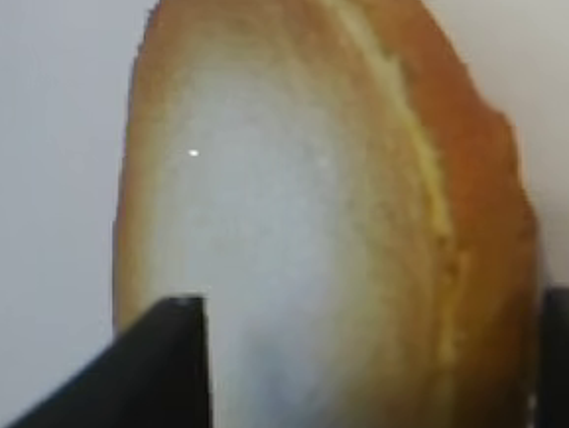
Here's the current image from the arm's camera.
Could you estimate how far the spot at x=469, y=342 is from the camera, in cm? A rough figure will do.

12

Which is the more faraway one, the spot at x=119, y=227 or the spot at x=67, y=361?

spot at x=67, y=361

Give the 3D distance separating the spot at x=24, y=312 and the spot at x=119, y=227. Give it in cm. A rough figure will do.

5

In terms of distance from the camera, does the spot at x=473, y=288 exceed the spot at x=46, y=411?

yes

Please estimate how far the spot at x=46, y=411 lies from the spot at x=495, y=375. Give it in cm. A rough figure will do.

6

which of the spot at x=495, y=375 and the spot at x=24, y=312 does the camera see from farther away

spot at x=24, y=312

Q: distance between the spot at x=67, y=361 and the spot at x=469, y=342, in cm? A rough figure will do.

12

